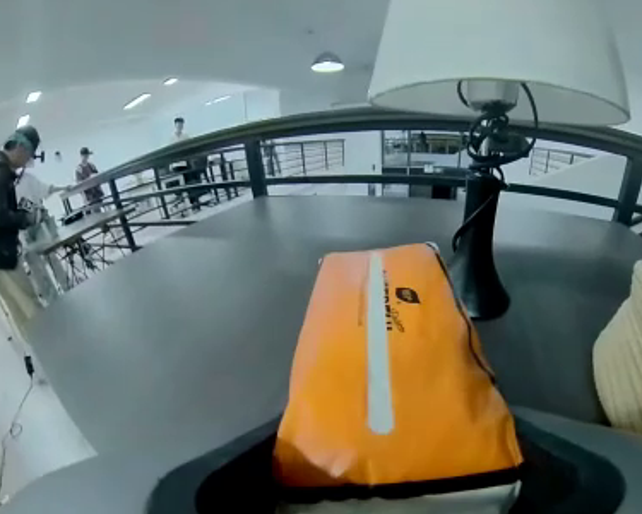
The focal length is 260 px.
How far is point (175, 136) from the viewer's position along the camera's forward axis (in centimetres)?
462.2

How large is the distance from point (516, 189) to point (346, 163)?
8140mm

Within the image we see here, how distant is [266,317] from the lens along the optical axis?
29.6 centimetres

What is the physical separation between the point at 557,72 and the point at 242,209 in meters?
0.843

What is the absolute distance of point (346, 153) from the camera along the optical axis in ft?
26.958

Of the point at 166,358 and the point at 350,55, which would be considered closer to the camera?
the point at 166,358

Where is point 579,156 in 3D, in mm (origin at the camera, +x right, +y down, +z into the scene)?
(4114, -1873, 2816)

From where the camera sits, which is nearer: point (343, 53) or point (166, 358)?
point (166, 358)

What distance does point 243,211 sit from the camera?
0.817 m

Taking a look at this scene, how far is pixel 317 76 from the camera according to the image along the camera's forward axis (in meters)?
5.594

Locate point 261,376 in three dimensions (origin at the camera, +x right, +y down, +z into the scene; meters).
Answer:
(-0.056, 0.101, 0.216)

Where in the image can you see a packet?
[396,377]

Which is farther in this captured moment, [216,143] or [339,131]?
[216,143]

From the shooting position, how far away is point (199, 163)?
14.667 feet

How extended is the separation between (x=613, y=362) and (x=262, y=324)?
12.97 inches

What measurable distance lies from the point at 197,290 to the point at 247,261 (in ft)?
0.328

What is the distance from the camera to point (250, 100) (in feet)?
18.015

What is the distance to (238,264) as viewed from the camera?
1.480 feet
